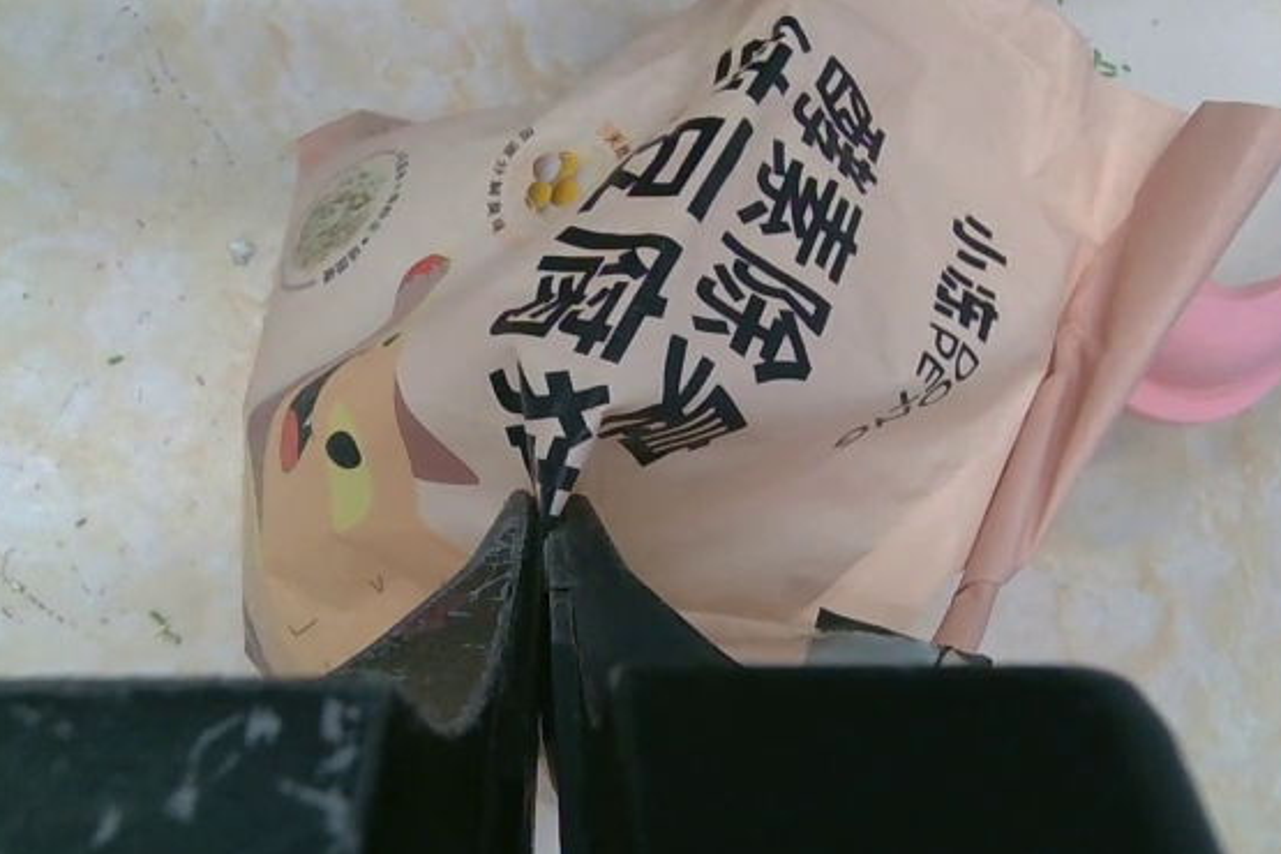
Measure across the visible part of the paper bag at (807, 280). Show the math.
Physical span ≈ 22.1 cm
Endpoints: (273, 296), (1205, 269)
Span in pixels = √((1205 - 273)² + (296 - 269)²) = 932 px
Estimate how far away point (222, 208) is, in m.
0.318
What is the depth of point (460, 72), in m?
0.351
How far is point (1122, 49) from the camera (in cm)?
44.5
